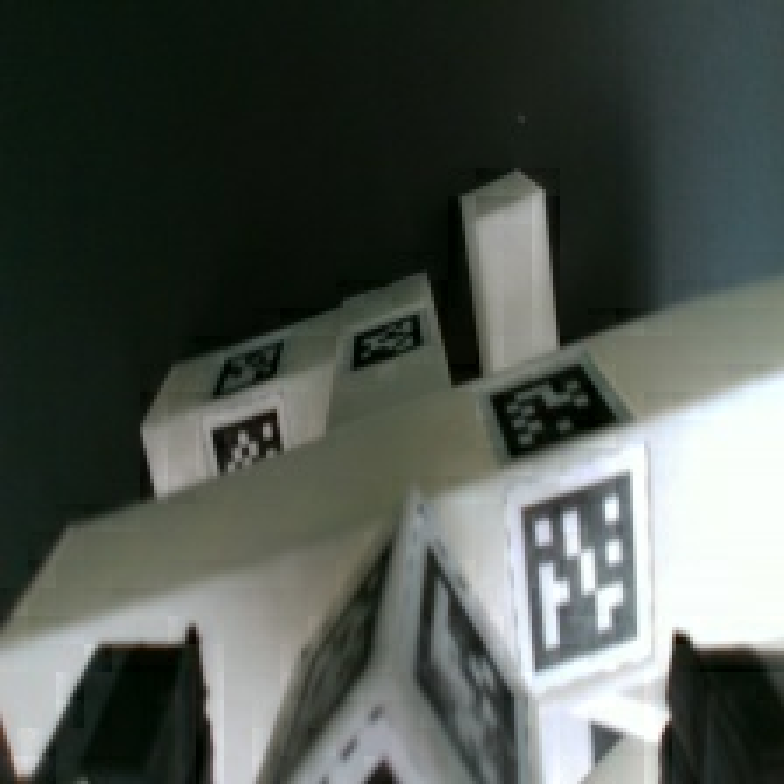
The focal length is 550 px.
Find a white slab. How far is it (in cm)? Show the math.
Position in the image: (505, 222)
Endpoints: (472, 276), (552, 267)
Size in the image = sqrt((552 - 472)^2 + (276 - 267)^2) = 81 px
Actual size: about 2.3 cm
Distance from the camera = focal length * actual size / size in the image = 550 * 2.3 / 81 = 15.6 cm
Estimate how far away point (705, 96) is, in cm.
18.7
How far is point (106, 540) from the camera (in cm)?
12.0
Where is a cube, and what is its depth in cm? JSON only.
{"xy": [411, 680], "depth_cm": 6.8}
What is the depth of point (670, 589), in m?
0.105
